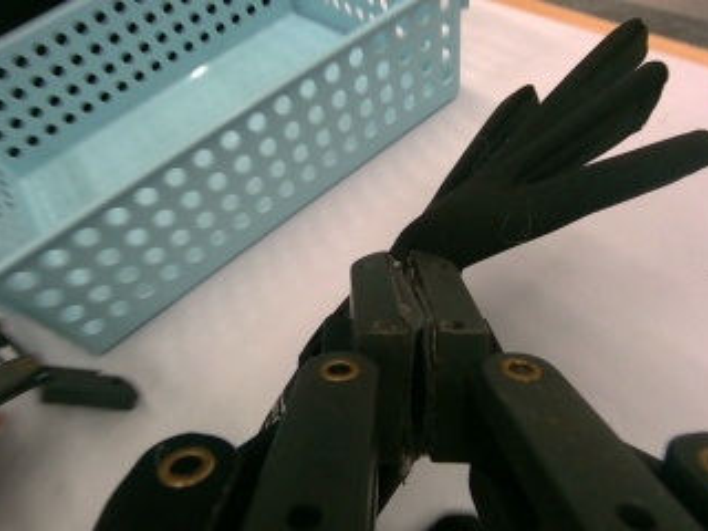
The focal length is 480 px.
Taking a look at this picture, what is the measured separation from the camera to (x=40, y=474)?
22.2 centimetres

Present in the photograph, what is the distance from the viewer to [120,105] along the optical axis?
1.210ft

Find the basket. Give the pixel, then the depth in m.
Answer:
[222,167], 0.224 m

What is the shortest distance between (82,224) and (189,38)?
237mm

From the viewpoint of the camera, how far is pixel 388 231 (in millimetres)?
258

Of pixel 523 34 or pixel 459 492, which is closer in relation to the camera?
pixel 459 492

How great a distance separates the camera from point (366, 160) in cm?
28.5

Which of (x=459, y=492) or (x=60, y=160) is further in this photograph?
(x=60, y=160)

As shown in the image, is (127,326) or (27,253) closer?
(27,253)

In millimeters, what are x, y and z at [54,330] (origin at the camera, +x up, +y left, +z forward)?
(-30, 140, 225)

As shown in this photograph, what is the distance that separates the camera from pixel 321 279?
25.0 cm

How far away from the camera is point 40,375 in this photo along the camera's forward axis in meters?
0.211

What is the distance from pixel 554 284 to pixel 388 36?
144mm

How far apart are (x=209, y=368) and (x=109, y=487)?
0.214 ft

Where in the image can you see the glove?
(554, 175)

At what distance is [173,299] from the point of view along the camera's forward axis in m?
0.259

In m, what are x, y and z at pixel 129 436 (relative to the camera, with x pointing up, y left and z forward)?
(-0.080, 0.105, 0.224)

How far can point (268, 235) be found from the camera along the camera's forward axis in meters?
0.274

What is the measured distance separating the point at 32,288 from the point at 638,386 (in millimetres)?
253
